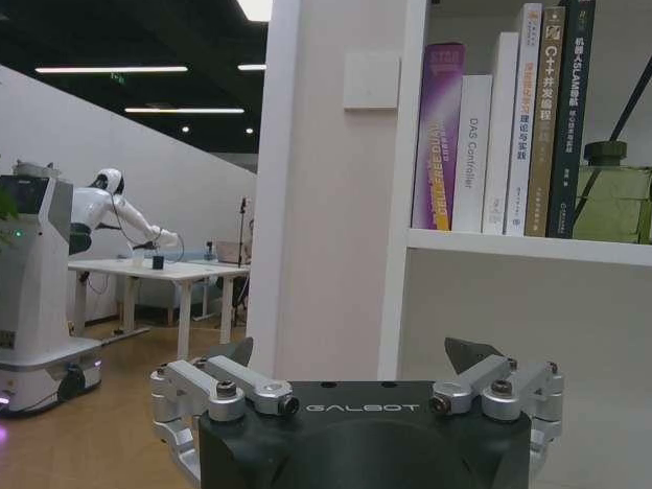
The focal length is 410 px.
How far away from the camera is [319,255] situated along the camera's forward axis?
2.157ft

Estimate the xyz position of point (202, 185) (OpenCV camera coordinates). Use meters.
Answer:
(-1.575, -0.748, 5.197)

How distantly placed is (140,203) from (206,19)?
2646 mm

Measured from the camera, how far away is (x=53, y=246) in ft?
7.026

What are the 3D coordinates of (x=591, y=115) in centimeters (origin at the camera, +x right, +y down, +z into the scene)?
(36.7, -17.8, 56.3)

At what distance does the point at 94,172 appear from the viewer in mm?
3757

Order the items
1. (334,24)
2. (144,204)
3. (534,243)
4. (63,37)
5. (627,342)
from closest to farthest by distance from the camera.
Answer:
(534,243) → (627,342) → (334,24) → (144,204) → (63,37)

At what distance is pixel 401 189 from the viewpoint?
0.388m

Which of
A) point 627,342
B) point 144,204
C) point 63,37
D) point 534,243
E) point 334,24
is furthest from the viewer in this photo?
point 63,37

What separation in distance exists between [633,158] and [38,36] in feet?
22.536

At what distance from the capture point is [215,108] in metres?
6.195

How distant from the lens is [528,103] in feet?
1.347

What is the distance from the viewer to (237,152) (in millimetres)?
6170

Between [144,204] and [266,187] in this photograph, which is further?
[144,204]

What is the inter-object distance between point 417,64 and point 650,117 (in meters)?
0.385

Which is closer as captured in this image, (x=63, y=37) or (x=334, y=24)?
(x=334, y=24)

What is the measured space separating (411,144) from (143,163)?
176.67 inches

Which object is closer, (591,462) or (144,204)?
(591,462)

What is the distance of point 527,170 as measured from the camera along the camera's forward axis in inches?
16.17

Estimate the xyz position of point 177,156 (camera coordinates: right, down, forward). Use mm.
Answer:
(-1743, -1030, 4785)

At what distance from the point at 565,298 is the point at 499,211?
244 millimetres

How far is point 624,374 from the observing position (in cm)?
55.2

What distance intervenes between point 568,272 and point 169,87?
6.824 metres
